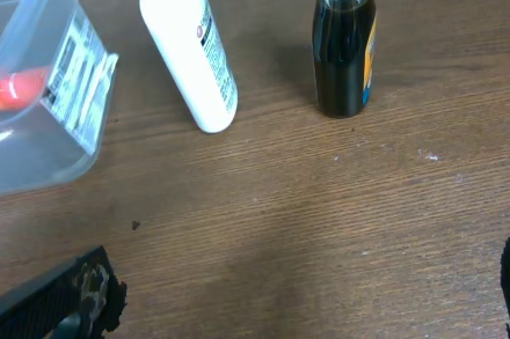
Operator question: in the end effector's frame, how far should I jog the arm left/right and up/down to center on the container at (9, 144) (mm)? Shift 169 millimetres to the left and 29 millimetres down.
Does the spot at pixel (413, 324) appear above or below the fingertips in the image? The spot at pixel (413, 324) appears below the fingertips in the image.
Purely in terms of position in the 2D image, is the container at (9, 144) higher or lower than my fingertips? The container at (9, 144) is higher in the 2D image.
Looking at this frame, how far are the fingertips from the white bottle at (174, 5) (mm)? Around 142 millimetres, I'd say.
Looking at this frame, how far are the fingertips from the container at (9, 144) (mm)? Around 212 millimetres, I'd say.
